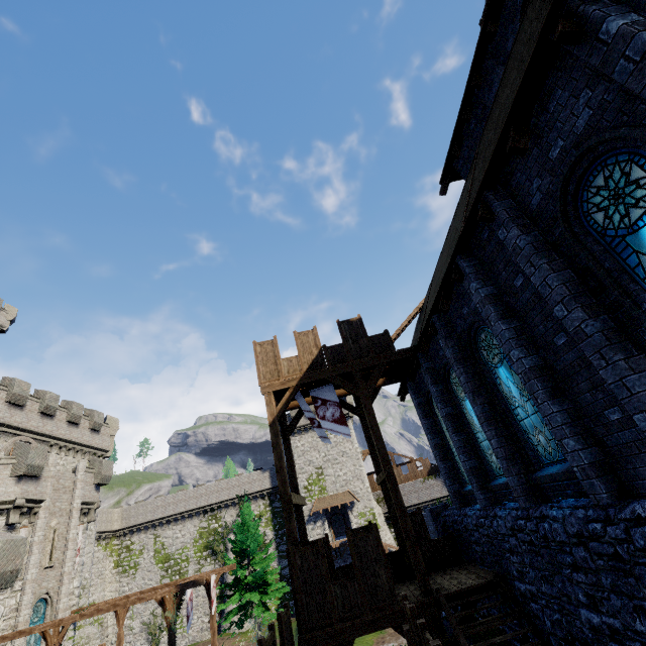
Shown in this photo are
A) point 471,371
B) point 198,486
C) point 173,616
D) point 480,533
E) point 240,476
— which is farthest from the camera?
point 198,486

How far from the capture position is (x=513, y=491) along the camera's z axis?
8641 millimetres

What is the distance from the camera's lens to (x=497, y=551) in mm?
10211

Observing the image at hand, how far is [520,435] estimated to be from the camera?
8445 mm

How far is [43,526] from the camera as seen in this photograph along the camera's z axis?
21.0 meters

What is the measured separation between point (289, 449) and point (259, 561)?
632 inches

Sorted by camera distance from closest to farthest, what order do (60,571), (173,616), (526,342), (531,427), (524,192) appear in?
(524,192) < (526,342) < (531,427) < (173,616) < (60,571)

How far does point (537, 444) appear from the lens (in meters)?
7.96

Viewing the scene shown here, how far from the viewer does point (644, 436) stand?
5.11m

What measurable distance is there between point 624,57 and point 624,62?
0.05 m

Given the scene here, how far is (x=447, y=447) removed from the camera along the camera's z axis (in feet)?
46.2

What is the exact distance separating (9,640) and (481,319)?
28.0 metres

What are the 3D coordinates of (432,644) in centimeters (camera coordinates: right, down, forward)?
(135, 397, 399)

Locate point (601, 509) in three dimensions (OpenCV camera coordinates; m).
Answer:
(5.18, 3.47, 6.01)

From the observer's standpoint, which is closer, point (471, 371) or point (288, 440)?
point (471, 371)

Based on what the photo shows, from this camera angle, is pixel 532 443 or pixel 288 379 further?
pixel 288 379

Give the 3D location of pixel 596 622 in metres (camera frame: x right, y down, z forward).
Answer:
(5.12, 5.61, 6.06)

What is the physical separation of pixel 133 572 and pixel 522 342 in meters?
54.6

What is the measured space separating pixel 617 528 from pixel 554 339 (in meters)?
3.33

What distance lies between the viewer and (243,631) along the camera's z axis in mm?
36875

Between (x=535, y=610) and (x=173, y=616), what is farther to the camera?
(x=173, y=616)

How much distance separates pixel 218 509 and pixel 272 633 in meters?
44.0

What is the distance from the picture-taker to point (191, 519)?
4391 cm
